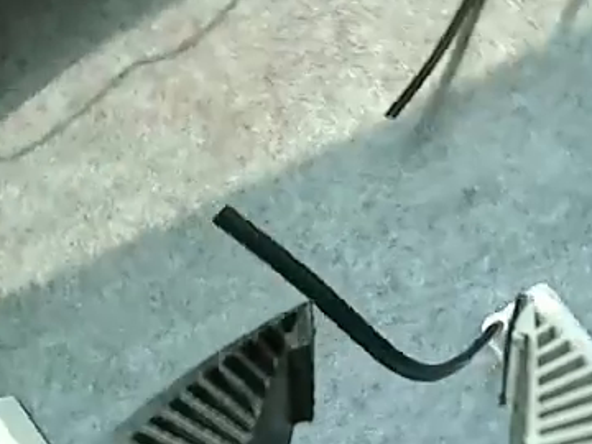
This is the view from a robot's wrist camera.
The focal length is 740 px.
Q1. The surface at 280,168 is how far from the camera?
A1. Roughly 32.1 cm.

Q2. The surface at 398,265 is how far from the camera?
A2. Roughly 30.3 cm.

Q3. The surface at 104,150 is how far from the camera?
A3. Roughly 35.2 cm.

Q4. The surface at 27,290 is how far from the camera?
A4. Roughly 36.2 cm.

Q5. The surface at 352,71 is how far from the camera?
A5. Roughly 31.2 cm.

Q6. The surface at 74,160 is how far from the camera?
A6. Roughly 35.7 cm.

